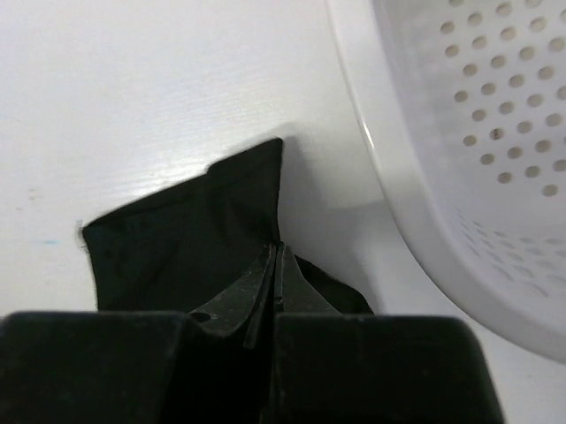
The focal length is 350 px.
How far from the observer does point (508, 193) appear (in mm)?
163

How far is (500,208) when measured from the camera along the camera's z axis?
0.538 ft

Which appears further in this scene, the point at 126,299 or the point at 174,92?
the point at 126,299

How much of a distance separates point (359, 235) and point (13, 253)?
0.233 metres

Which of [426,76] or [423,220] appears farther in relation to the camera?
[426,76]

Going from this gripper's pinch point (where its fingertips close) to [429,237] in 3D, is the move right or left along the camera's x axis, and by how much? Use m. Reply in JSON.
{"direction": "right", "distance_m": 0.043}

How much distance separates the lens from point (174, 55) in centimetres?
18.8

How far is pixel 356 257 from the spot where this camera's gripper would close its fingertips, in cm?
5.8

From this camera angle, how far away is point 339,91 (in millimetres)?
175

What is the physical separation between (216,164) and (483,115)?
136 mm

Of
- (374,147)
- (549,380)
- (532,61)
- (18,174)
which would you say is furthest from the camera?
(18,174)

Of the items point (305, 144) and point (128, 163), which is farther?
point (128, 163)

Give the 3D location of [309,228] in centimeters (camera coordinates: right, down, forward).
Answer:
(1.0, 1.0, 19.1)

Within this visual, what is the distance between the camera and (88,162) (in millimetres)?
211

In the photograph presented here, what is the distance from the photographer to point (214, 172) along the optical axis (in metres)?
0.195

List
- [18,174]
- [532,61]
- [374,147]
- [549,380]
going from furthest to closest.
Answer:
[18,174] > [549,380] > [532,61] > [374,147]

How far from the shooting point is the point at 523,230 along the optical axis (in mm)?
160

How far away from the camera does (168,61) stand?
0.189m

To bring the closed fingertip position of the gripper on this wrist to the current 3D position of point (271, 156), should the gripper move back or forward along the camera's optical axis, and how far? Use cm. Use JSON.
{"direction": "forward", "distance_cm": 3.2}

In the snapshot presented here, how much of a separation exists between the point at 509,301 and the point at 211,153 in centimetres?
15.5

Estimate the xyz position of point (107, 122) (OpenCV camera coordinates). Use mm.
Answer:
(-108, -52, 204)

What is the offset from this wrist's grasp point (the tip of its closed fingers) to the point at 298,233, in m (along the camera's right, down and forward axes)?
(0.010, -0.005, 0.044)

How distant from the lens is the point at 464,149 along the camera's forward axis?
16.4 centimetres

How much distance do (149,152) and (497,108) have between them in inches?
7.19

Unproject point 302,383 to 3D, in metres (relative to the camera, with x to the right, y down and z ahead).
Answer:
(0.001, 0.015, 0.030)

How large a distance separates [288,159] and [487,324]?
120mm

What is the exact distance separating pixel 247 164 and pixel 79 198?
115 mm
